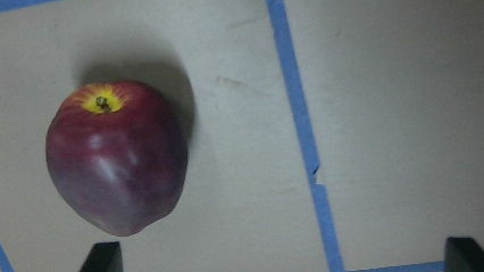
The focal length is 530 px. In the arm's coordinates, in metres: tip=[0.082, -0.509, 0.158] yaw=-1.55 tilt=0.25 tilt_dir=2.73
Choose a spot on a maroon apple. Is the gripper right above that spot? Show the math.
Maroon apple: pixel (115, 156)
Spot straight below the gripper: (289, 67)
Error right in the image ≈ -0.089 m
Error up in the image ≈ -0.028 m
Image right, in the arm's axes = (cos(yaw), sin(yaw)) = (cos(-1.55), sin(-1.55)) = (0.021, -1.000)
Image up, in the arm's axes = (-sin(yaw), cos(yaw)) = (1.000, 0.021)
Move = error right * image right + error up * image up = -0.089 * (0.021, -1.000) + (-0.028) * (1.000, 0.021) = (-0.030, 0.088) m
Goal = tip + move = (0.082, -0.509) + (-0.030, 0.088) = (0.052, -0.421) m
Length of the move = sqrt((-0.030)^2 + 0.088^2) = 0.093 m
Lined up (within 0.02 m)? 0.093 >= 0.02, so no
